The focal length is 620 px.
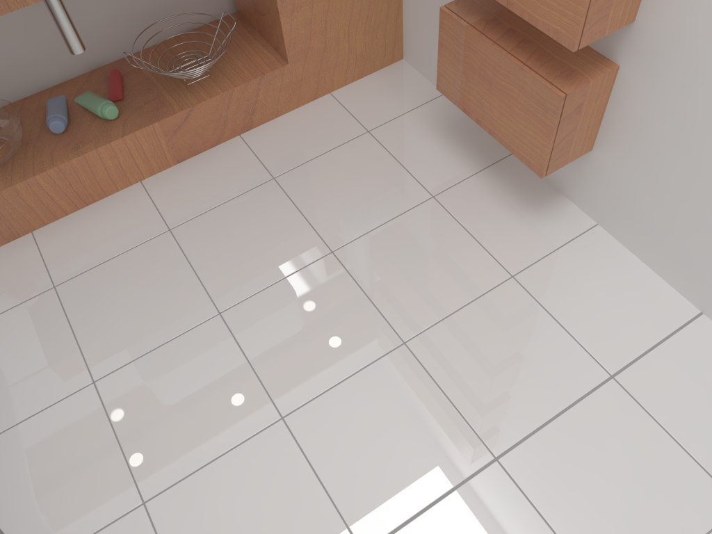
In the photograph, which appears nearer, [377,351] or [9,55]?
[377,351]

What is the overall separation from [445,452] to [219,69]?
128 centimetres

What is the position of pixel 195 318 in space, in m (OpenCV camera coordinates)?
(-0.40, 0.13, 1.55)

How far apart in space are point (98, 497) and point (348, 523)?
21.1 inches

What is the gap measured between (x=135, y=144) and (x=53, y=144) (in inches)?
8.7

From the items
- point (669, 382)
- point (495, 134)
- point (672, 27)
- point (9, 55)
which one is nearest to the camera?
point (672, 27)

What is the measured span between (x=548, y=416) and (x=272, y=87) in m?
1.23

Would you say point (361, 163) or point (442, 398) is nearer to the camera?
point (442, 398)

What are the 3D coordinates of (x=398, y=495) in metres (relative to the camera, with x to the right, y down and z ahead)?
(0.09, 0.47, 1.27)

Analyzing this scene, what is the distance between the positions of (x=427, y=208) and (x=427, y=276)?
23cm

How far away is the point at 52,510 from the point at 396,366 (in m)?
0.80

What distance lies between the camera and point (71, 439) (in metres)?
1.39

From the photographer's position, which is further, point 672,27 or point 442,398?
point 442,398

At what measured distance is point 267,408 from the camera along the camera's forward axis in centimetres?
140

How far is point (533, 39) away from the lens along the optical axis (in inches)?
54.8

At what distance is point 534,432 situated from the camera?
132 cm

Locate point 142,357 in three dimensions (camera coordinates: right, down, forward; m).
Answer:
(-0.52, 0.22, 1.50)

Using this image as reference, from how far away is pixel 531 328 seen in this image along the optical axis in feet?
4.81

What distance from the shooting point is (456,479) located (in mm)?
1276

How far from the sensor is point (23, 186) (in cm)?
165

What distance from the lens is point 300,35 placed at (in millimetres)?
1806

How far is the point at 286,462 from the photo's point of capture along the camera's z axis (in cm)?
132

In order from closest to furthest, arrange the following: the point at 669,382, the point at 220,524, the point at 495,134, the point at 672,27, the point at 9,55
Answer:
the point at 672,27, the point at 220,524, the point at 669,382, the point at 495,134, the point at 9,55
